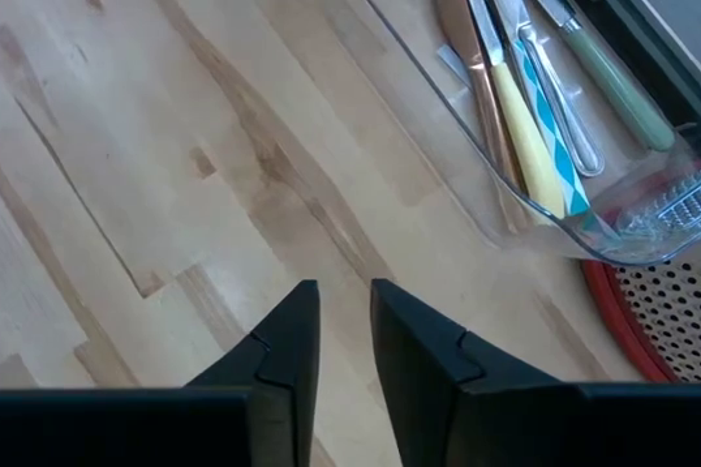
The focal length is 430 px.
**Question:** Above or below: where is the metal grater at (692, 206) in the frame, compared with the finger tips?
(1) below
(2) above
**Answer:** 2

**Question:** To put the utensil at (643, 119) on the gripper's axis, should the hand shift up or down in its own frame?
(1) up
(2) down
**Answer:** 1

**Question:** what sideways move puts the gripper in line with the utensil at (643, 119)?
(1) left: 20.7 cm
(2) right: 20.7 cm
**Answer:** 2

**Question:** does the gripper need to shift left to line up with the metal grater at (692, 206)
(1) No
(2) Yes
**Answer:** 1

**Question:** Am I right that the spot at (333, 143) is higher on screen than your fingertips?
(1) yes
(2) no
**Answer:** 1

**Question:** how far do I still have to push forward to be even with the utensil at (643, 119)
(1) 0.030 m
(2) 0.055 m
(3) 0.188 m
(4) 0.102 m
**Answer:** 3

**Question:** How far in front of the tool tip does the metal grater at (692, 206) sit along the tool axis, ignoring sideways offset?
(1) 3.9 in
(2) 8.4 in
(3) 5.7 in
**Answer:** 1

